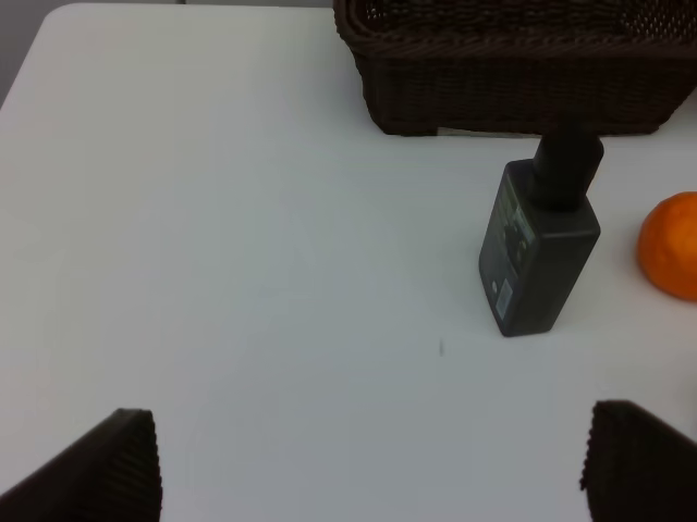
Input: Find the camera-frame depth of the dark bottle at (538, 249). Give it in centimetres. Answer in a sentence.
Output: The camera is separated from the dark bottle at (538, 249) by 36.1 cm.
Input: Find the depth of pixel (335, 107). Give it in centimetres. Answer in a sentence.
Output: The camera is separated from pixel (335, 107) by 58.7 cm.
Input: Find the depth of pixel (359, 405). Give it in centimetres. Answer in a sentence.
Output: The camera is separated from pixel (359, 405) by 40.1 cm.
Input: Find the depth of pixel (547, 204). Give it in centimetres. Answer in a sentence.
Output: The camera is separated from pixel (547, 204) by 36.0 cm.
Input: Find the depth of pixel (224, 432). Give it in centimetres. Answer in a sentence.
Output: The camera is separated from pixel (224, 432) by 38.8 cm.
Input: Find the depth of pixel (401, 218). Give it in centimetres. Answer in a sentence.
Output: The camera is separated from pixel (401, 218) by 50.3 cm.
